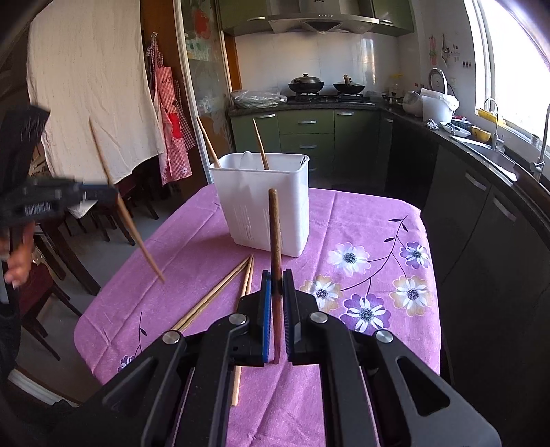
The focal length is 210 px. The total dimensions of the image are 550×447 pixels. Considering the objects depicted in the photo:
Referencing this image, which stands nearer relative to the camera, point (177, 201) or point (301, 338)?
point (301, 338)

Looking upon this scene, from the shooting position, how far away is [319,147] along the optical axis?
1.713 meters

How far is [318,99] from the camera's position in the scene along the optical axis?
1603 mm

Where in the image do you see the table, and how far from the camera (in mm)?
[378,213], 419 mm

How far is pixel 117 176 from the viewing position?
2.881ft

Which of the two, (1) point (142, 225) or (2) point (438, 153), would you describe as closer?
(2) point (438, 153)

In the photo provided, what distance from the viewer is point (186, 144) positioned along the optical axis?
3.961 feet

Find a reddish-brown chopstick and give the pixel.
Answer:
[275,241]

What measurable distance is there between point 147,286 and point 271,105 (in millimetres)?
1721

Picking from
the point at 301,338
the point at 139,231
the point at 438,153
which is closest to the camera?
the point at 301,338

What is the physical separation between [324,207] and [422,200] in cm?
88.7

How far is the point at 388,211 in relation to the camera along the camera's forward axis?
1.379 feet

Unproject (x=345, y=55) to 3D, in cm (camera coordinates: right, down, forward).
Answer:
(73.6, -173.6, 152.0)

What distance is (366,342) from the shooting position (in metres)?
0.070

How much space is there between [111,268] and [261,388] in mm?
1847

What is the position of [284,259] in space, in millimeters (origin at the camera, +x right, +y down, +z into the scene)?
(19, 54, 353)

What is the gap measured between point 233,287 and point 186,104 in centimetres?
121.1

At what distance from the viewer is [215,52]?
4.104ft

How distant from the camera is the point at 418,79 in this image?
3.930 feet
